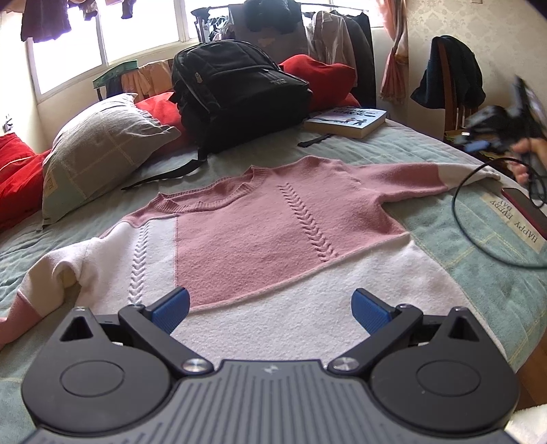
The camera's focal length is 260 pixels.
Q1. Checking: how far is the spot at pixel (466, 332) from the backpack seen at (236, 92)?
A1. About 61.2cm

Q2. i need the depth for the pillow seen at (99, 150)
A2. About 53.2cm

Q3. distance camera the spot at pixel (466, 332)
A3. About 6.9cm

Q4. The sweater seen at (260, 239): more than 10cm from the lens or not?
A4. Yes

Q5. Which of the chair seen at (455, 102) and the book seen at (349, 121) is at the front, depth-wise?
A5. The book

